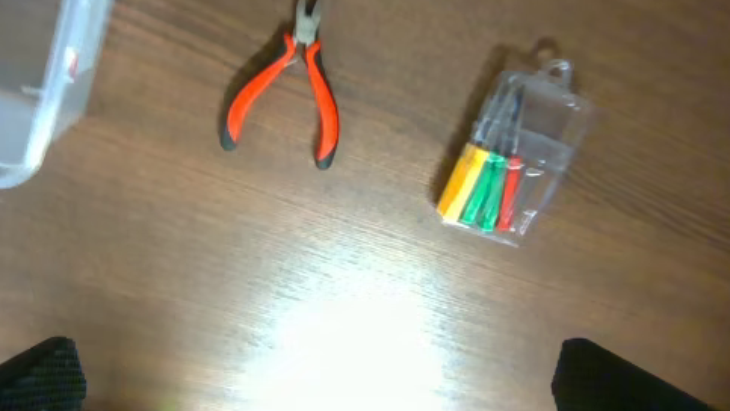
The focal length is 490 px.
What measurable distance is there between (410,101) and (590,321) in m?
0.253

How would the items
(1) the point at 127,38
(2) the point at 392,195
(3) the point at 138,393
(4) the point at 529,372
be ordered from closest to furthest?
1. (1) the point at 127,38
2. (2) the point at 392,195
3. (3) the point at 138,393
4. (4) the point at 529,372

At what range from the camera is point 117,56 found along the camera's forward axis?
285 mm

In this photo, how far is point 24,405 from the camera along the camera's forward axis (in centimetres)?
7.3

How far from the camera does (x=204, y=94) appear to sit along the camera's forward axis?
303mm

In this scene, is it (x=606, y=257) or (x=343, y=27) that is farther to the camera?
(x=606, y=257)

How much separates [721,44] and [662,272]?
182mm

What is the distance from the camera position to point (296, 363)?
0.397m

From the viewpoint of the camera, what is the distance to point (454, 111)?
34.1 centimetres

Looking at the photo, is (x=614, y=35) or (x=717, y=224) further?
(x=717, y=224)

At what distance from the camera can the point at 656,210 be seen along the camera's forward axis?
0.406m

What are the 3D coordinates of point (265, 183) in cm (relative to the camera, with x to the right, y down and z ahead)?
(-6.9, -1.5, 33.4)

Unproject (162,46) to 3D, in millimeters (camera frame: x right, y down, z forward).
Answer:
(-125, -98, 288)

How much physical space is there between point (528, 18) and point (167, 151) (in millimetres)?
253

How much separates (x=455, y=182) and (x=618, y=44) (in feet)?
0.475

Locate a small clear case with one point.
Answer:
[513,154]

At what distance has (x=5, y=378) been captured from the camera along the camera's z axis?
70 mm

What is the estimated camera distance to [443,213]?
35.2 centimetres
